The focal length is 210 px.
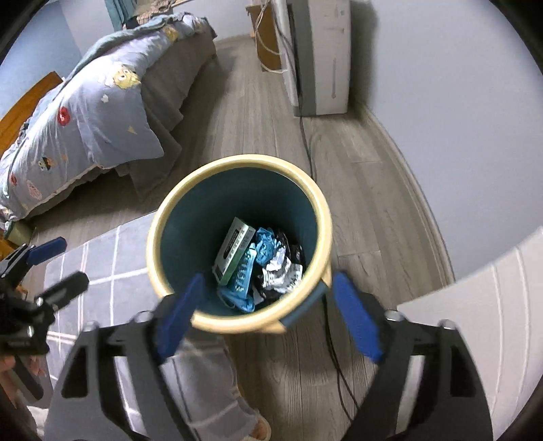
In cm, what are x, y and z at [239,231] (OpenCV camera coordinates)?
(-5.7, 1.8, 40.1)

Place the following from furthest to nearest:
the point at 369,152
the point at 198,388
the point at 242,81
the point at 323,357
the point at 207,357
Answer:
1. the point at 242,81
2. the point at 369,152
3. the point at 323,357
4. the point at 207,357
5. the point at 198,388

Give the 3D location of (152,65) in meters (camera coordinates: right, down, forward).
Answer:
(-0.460, -0.620, 0.551)

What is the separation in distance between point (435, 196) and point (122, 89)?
0.868 meters

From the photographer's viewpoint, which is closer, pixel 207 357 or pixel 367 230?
pixel 207 357

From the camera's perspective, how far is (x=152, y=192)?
2.324ft

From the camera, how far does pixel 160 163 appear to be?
678mm

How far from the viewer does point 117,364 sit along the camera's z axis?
0.703 ft

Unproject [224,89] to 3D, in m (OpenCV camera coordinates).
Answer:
(-0.269, -0.806, 1.063)

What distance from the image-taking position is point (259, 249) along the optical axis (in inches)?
15.23

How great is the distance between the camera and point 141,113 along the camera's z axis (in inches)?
17.34

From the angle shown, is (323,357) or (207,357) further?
(323,357)

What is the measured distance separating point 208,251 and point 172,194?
16.2cm

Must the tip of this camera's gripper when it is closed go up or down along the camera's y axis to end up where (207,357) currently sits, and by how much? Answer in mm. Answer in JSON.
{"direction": "down", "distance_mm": 167}

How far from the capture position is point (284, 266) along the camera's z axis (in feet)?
1.263

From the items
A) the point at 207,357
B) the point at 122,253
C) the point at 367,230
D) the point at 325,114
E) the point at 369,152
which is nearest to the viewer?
the point at 207,357

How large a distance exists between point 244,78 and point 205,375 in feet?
4.773

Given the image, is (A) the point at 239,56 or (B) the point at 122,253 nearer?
(B) the point at 122,253

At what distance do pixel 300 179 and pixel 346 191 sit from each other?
35.0cm

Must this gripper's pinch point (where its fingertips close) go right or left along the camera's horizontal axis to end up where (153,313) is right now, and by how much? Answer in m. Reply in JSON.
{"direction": "left", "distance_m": 0.051}

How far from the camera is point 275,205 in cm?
39.0

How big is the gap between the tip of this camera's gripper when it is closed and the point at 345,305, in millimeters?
52

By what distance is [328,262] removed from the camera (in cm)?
22.6

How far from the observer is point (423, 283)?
1.354 ft

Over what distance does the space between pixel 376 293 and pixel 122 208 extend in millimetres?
928

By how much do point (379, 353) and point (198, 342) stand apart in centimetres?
28.0

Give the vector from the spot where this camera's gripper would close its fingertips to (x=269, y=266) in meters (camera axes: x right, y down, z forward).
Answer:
(0.001, 0.045, 0.250)
